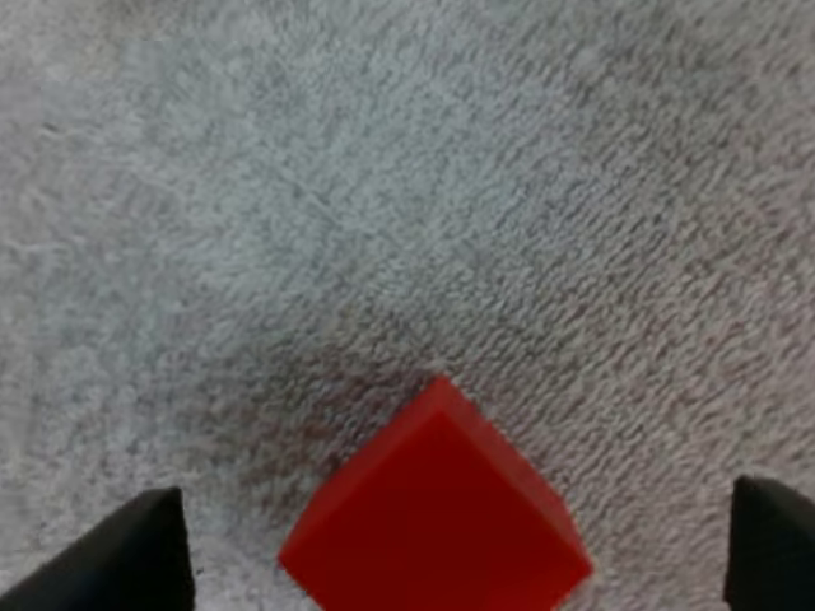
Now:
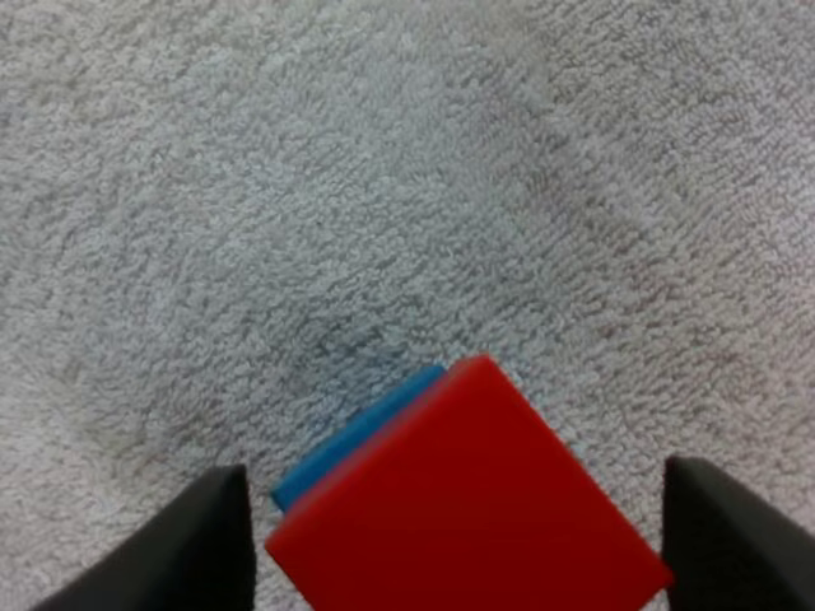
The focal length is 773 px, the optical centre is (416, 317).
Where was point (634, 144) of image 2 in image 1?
out of view
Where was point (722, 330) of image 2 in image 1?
out of view
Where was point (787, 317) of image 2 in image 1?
out of view
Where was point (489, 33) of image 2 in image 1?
out of view
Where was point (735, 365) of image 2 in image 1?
out of view
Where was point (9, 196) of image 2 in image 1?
out of view
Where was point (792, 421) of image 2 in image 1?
out of view
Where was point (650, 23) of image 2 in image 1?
out of view
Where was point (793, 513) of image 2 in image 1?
out of view
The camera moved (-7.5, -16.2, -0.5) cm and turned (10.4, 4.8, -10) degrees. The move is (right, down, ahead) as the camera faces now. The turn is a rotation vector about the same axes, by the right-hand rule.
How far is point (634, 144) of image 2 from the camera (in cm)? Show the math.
Match in image 1: out of view, so can't triangulate
Estimated depth ≈ 18.7 cm
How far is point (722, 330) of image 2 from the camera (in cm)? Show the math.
Match in image 1: out of view, so can't triangulate
Estimated depth ≈ 18.4 cm
